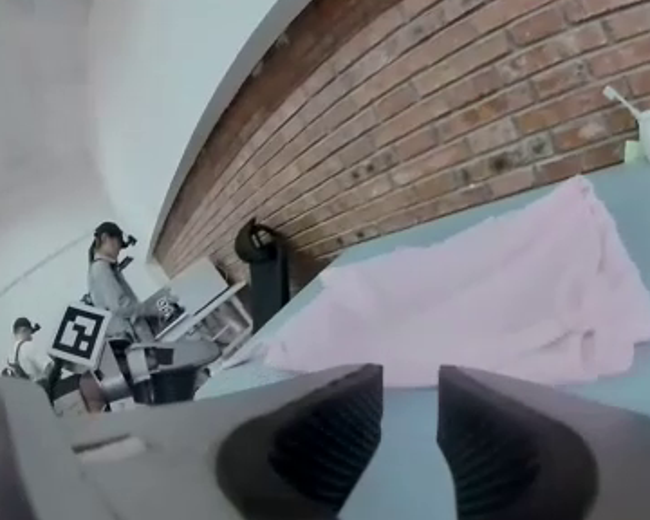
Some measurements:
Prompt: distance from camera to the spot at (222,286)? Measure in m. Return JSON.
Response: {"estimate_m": 1.833}

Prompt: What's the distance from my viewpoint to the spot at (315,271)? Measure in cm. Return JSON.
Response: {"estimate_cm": 121.2}

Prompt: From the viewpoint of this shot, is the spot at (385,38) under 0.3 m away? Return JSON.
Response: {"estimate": false}

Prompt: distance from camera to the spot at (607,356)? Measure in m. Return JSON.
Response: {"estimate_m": 0.132}

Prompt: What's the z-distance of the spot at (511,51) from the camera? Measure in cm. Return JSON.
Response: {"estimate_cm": 36.0}

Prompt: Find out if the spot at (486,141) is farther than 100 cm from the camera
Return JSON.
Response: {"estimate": false}

